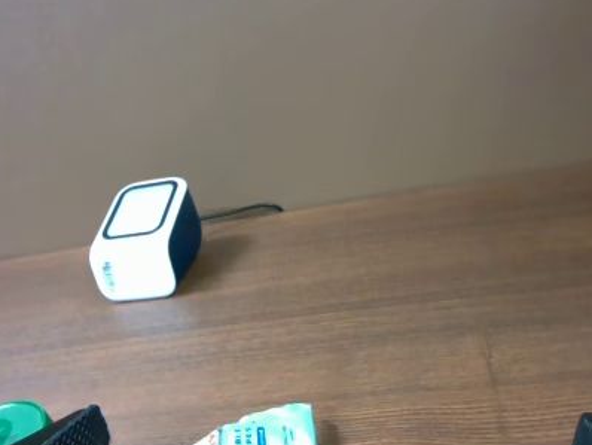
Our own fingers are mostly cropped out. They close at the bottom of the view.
From the end effector fingertips to the green-lidded jar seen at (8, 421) it is 23 cm.
